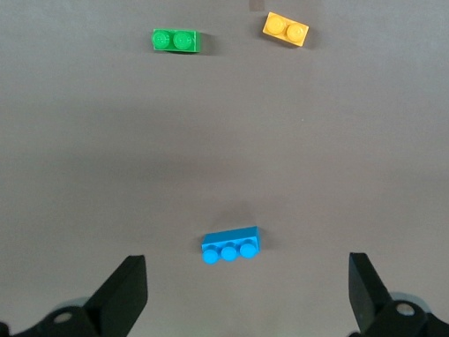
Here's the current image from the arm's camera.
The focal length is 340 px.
Query: What lateral offset separates the blue three-stud brick @ 229,246 from the gripper's fingertips?
A: right 5.8 centimeters B: left 5.8 centimeters
Result: B
Query: Compute the distance between the fingertips and the green two-stud brick @ 177,41.
A: 39.6 centimeters B: 18.2 centimeters
Result: A
Query: How much more forward travel do the fingers need to be level with the yellow block @ 286,28?
A: 18.7 centimeters B: 35.5 centimeters C: 9.9 centimeters
Result: B
Query: In the wrist view, how should the gripper be shifted to sit in line with the yellow block @ 286,28?
A: right 3.2 centimeters / down 18.2 centimeters B: right 3.2 centimeters / up 18.2 centimeters C: left 3.2 centimeters / down 18.2 centimeters D: left 3.2 centimeters / up 18.2 centimeters
Result: B
Query: Along the gripper's pointing direction, how far is the fingertip plane from the blue three-stud brick @ 229,246?
A: 81.5 centimeters B: 8.7 centimeters C: 18.4 centimeters D: 38.7 centimeters
Result: D
